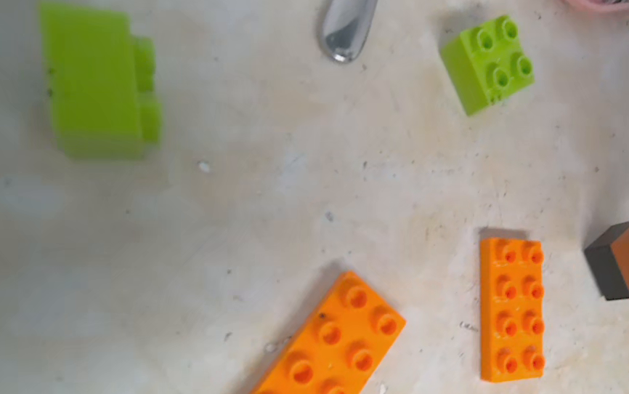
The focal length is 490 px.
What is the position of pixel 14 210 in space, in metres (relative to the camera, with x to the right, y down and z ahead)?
(-0.081, 0.006, 0.178)

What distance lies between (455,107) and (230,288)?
0.123m

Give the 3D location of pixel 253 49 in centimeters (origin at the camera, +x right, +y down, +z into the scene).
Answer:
(-1.9, -5.0, 20.5)

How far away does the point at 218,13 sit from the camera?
0.204 meters

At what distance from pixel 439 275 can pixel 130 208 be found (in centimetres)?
11.7

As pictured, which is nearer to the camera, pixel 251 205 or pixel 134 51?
pixel 134 51

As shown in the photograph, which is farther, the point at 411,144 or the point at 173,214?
the point at 411,144

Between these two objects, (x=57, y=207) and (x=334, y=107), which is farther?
(x=334, y=107)

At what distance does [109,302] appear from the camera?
0.589 ft

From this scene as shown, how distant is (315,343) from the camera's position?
7.28 inches

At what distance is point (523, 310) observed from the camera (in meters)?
0.212

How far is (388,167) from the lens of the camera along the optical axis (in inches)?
8.39

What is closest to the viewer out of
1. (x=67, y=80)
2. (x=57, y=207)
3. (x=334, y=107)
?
(x=67, y=80)

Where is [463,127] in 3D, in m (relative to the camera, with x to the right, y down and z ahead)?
(0.071, -0.031, 0.227)

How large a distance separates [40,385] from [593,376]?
236 millimetres

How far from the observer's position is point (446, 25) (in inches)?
9.14

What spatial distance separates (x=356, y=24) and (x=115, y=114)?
100 mm

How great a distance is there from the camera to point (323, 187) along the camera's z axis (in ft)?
0.670

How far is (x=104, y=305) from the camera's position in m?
0.179

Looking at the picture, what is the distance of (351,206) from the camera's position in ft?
0.676

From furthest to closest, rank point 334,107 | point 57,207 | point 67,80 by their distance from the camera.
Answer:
point 334,107 → point 57,207 → point 67,80

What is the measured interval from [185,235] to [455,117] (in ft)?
0.404

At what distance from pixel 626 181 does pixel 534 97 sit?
3.18 inches
